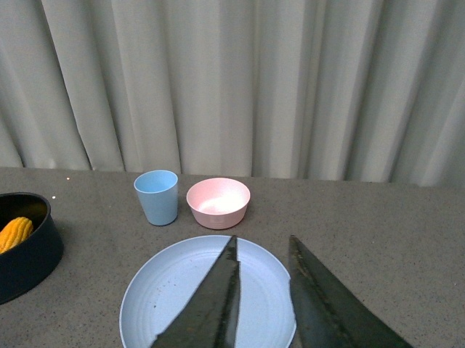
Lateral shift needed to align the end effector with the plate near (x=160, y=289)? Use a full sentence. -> Relative to the jaws, the side-to-side position of the plate near (x=160, y=289) is 0.111 meters left.
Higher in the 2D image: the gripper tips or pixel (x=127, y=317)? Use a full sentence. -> In the 2D image, the gripper tips appear higher than pixel (x=127, y=317).
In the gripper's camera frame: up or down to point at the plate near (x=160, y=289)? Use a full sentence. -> To point right at the plate near (x=160, y=289), the image-frame shift for the gripper is down.
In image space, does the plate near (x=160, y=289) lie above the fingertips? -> No.
